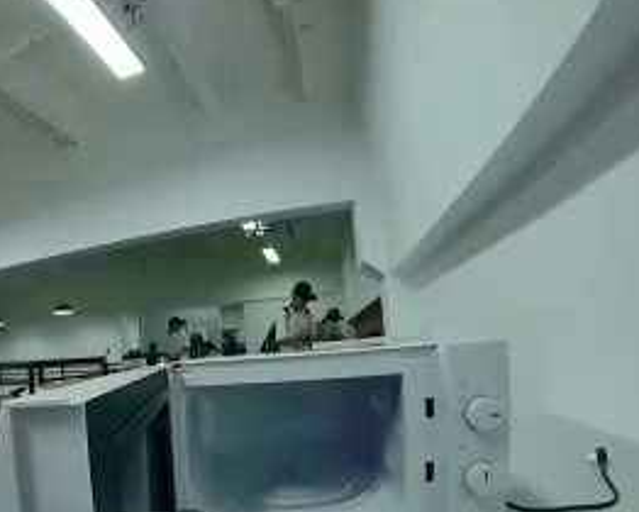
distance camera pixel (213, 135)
about 3210 mm
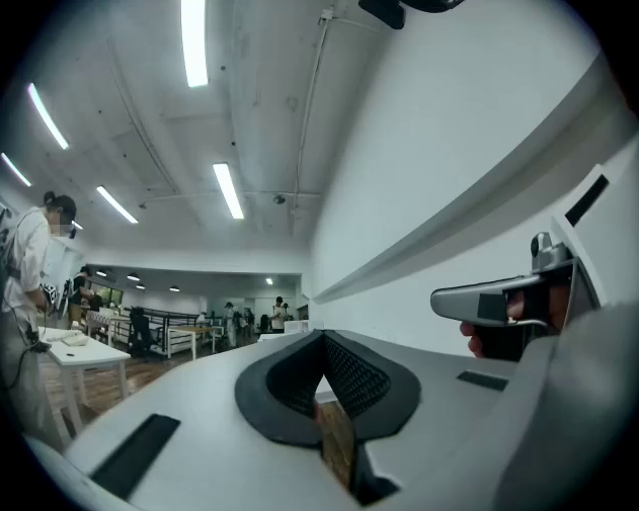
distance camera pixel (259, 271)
about 3373 mm
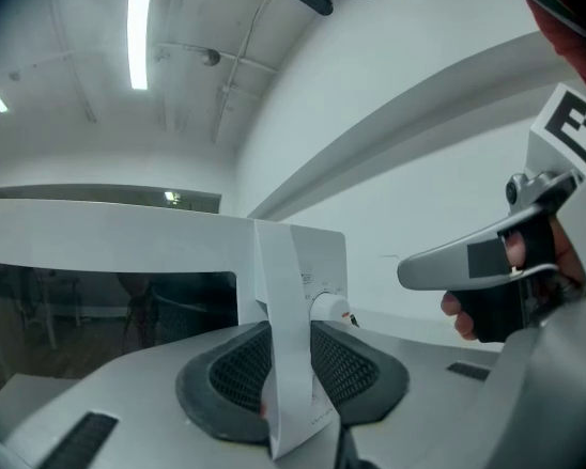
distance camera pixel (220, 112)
about 1873 mm
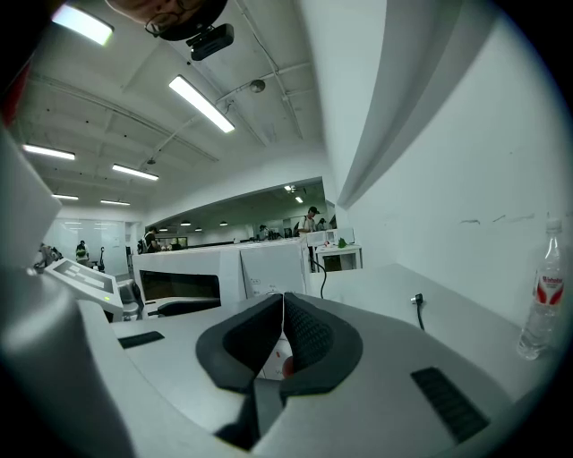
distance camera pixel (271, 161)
about 2830 mm
